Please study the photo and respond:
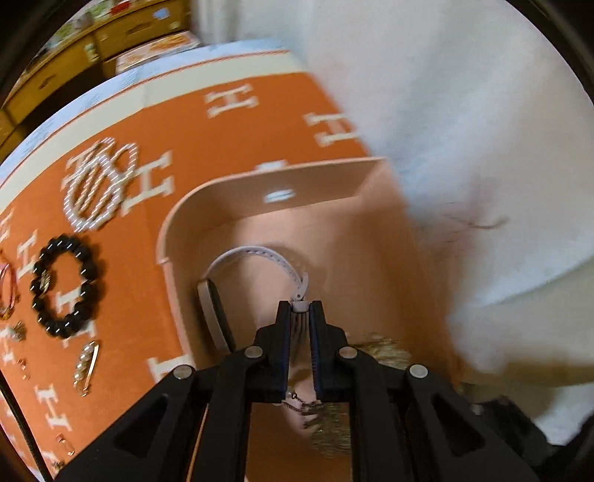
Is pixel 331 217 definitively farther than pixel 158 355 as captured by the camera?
Yes

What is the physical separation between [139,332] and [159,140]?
6.16 inches

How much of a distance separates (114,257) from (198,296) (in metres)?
0.076

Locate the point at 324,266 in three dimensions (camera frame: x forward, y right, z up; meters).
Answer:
(0.148, 0.019, -0.009)

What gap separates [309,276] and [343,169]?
6.9 centimetres

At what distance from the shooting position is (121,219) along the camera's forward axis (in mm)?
133

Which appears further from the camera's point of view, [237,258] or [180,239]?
[237,258]

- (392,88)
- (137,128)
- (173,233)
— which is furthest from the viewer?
(137,128)

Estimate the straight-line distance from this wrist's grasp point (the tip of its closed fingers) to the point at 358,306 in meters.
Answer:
0.044

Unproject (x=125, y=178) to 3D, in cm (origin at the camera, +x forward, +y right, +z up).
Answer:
(14.0, -13.8, 6.0)

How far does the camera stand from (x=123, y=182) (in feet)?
0.456

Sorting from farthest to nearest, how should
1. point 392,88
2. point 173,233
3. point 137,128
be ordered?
point 137,128
point 392,88
point 173,233

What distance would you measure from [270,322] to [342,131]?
17.7 centimetres

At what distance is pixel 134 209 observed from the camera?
5.41 inches

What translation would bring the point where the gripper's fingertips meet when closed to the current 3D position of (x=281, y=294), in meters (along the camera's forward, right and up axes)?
(0.006, -0.008, 0.009)

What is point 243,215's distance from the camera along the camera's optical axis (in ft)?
0.458

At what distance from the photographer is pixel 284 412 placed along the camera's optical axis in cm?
11.8

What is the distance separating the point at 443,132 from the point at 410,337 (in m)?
0.168

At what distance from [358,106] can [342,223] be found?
0.404ft

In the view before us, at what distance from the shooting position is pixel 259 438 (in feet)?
0.357

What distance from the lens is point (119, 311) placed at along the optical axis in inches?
4.57

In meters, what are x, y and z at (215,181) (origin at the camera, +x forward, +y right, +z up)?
(0.099, -0.038, 0.033)

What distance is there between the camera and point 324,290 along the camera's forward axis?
0.471ft

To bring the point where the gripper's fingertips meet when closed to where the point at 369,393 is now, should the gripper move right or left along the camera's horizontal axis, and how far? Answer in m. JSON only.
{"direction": "right", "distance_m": 0.022}

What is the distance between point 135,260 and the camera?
0.128 meters

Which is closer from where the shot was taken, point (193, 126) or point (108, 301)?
point (108, 301)

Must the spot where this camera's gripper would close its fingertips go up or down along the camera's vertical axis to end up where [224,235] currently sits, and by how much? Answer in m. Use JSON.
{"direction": "up", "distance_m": 0.045}
